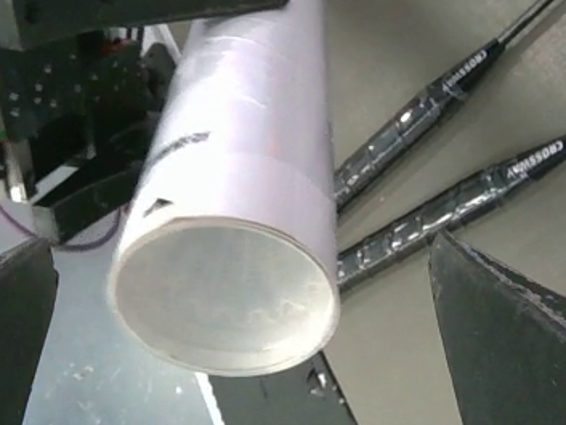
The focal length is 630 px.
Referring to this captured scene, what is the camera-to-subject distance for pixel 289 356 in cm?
19.3

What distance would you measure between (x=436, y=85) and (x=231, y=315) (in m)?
0.24

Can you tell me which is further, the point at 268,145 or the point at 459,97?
the point at 459,97

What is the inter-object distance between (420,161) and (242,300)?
249 millimetres

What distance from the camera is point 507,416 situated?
111 mm

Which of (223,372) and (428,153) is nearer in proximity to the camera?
(223,372)

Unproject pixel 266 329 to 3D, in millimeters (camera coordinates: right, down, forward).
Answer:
(-5, 35, 194)

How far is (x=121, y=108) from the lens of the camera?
301 millimetres

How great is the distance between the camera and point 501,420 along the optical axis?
113mm

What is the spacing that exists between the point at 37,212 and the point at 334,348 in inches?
10.27

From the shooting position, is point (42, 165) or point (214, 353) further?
point (42, 165)

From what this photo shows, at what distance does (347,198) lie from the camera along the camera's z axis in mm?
429

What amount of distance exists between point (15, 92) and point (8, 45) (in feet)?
0.07

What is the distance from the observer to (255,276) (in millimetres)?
188

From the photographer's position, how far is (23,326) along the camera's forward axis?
4.96 inches

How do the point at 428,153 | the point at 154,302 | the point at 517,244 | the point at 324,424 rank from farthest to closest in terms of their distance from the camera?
the point at 324,424 > the point at 428,153 > the point at 517,244 > the point at 154,302

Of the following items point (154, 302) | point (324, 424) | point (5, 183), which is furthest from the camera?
point (324, 424)

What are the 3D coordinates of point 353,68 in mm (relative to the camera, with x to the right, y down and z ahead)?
(51, -105, 453)

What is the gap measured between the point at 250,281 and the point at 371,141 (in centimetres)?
24.2

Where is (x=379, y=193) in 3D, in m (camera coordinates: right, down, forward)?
(0.065, -0.014, 0.433)

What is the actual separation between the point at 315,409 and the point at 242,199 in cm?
32.4

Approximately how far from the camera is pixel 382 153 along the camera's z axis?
1.331 feet

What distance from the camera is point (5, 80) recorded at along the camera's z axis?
0.734ft
